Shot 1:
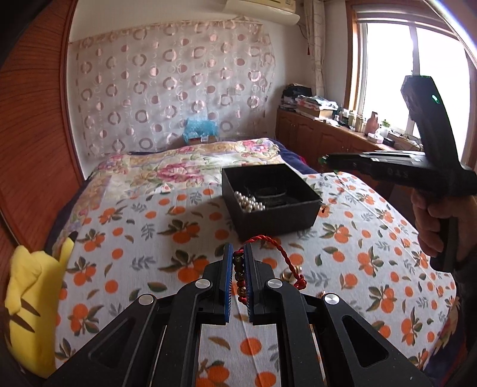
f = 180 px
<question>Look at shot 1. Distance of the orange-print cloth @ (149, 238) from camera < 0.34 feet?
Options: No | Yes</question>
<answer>No</answer>
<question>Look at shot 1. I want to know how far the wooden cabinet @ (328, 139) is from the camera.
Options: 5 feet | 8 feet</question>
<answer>5 feet</answer>
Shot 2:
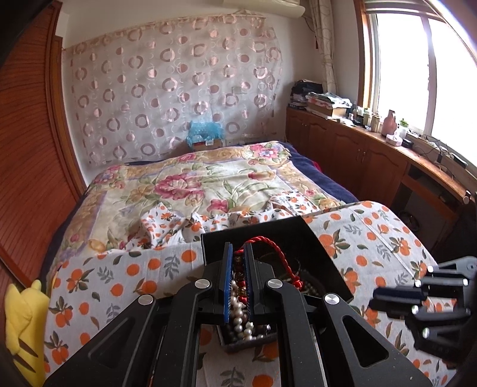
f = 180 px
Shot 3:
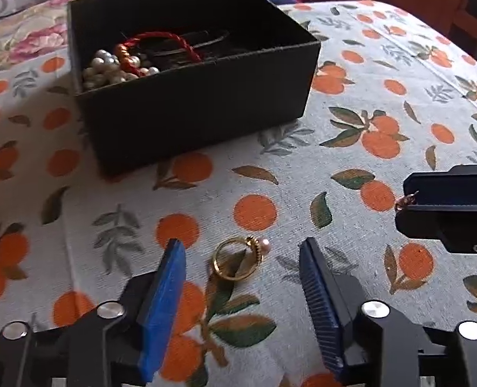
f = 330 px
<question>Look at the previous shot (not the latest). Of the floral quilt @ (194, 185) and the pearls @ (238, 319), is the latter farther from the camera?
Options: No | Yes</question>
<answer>No</answer>
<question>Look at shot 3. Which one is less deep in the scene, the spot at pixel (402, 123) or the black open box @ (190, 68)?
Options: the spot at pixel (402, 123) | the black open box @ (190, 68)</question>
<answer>the black open box @ (190, 68)</answer>
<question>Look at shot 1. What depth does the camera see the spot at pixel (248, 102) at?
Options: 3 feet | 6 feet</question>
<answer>6 feet</answer>
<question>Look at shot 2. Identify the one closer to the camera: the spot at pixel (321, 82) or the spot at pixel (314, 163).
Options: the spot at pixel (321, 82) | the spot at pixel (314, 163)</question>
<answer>the spot at pixel (314, 163)</answer>
